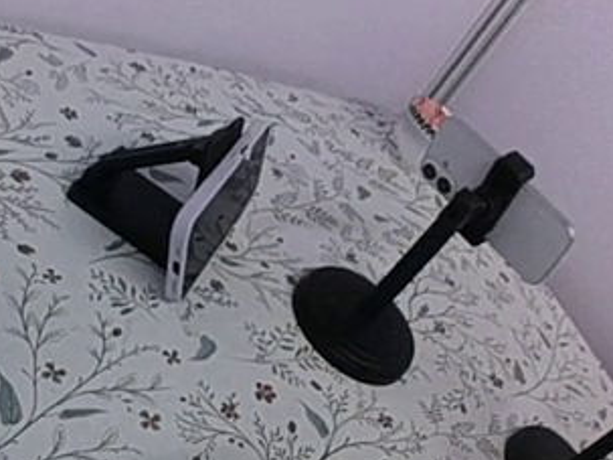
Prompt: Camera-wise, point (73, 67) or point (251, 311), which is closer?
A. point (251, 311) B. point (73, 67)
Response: A

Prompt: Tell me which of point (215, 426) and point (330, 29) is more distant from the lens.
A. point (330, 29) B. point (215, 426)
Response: A

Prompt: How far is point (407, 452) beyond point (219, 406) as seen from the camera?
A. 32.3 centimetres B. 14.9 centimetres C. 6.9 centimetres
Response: C

